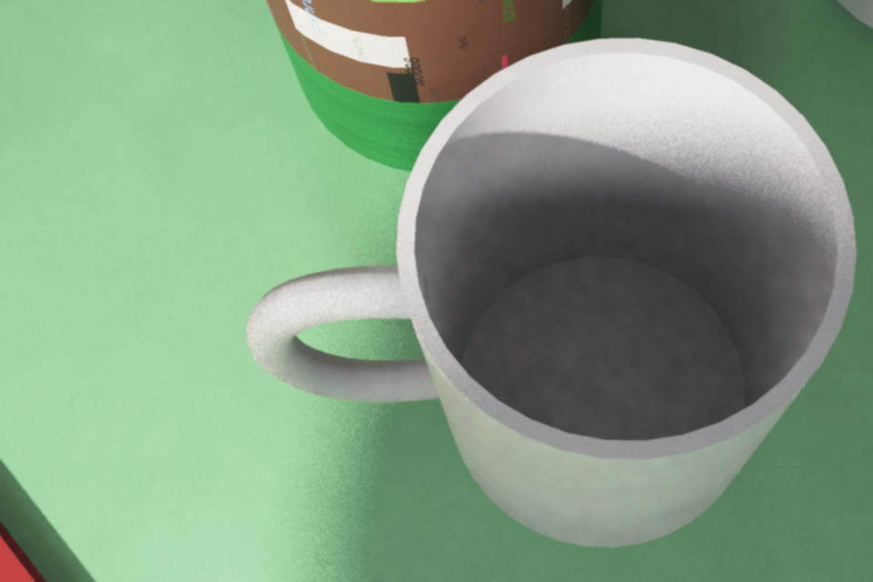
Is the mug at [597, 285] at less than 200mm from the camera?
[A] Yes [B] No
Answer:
B
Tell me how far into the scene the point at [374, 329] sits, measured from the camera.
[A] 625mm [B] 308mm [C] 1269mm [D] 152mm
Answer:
B
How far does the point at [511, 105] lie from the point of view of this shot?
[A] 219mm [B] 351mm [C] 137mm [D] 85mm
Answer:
A
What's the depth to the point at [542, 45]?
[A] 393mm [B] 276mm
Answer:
B
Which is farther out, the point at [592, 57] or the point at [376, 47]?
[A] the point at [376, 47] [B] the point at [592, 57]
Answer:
A
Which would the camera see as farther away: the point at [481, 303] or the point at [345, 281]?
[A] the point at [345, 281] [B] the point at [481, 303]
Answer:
B
